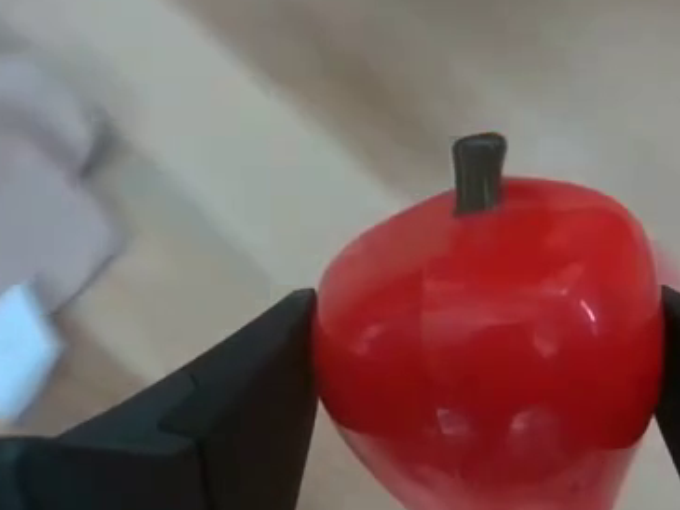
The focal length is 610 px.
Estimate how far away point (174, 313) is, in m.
0.189
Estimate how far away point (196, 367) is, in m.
0.074
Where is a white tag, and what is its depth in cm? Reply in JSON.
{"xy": [6, 343], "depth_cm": 18.0}
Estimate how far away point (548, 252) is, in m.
0.083
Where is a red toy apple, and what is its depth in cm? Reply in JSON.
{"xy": [490, 317], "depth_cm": 7.8}
